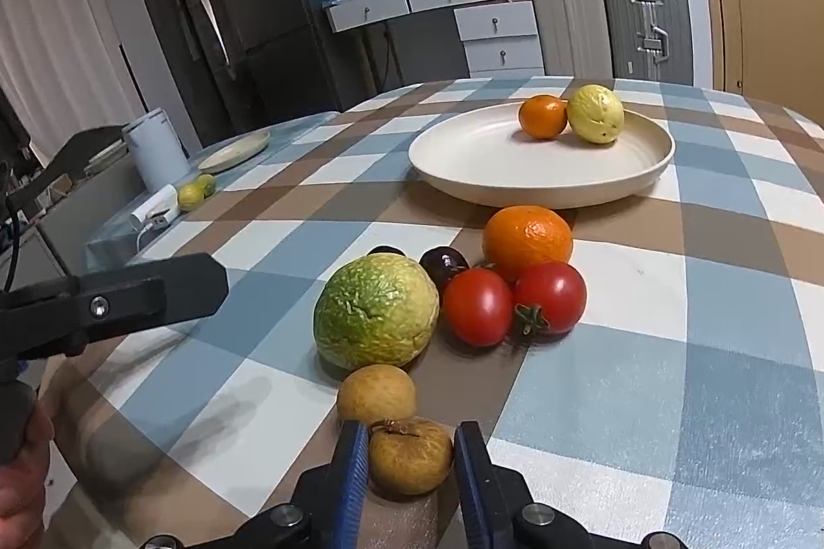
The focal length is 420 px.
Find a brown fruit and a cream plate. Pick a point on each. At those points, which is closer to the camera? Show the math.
Brown fruit: at (410, 454), depth ≈ 12.2 cm
Cream plate: at (478, 157), depth ≈ 32.0 cm
Compare the depths: 12.2 < 32.0
Closer to the camera: brown fruit
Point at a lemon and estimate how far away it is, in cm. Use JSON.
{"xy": [597, 114], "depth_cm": 26.9}
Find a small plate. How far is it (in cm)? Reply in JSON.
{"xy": [250, 145], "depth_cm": 91.7}
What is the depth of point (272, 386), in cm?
18.9
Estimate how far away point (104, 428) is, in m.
0.195
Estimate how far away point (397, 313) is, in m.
0.150
